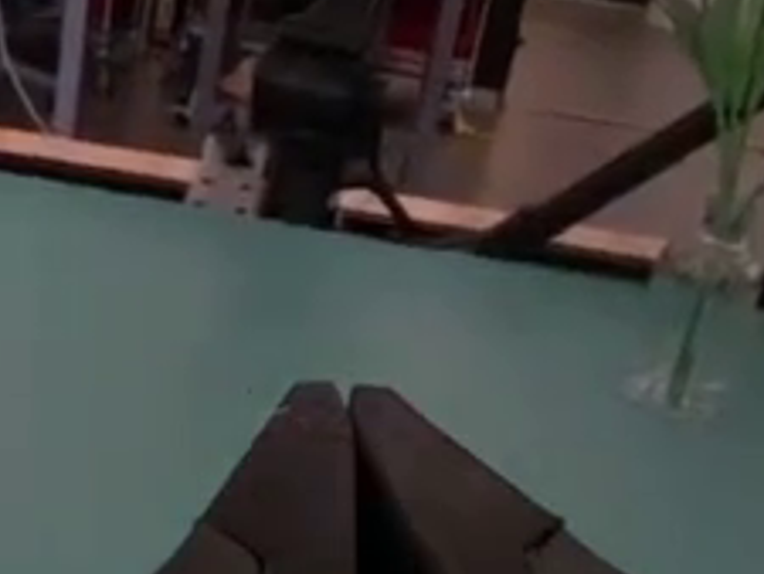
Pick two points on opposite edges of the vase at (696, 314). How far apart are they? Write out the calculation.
Actual size ≈ 12.2 cm
Opposite edges: (673, 409), (722, 212)
Size in pixels = √((722 - 673)² + (409 - 212)²) = 203 px
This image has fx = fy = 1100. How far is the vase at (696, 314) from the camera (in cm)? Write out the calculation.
Distance from the camera = focal length · actual size / size in pixels = 1100 · 12.2 / 203 = 66.1 cm
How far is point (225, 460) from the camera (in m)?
0.539
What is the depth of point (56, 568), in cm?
44.9
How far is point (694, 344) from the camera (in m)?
0.650
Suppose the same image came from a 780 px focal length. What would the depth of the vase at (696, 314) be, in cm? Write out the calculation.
Distance from the camera = focal length · actual size / size in pixels = 780 · 12.2 / 203 = 46.9 cm
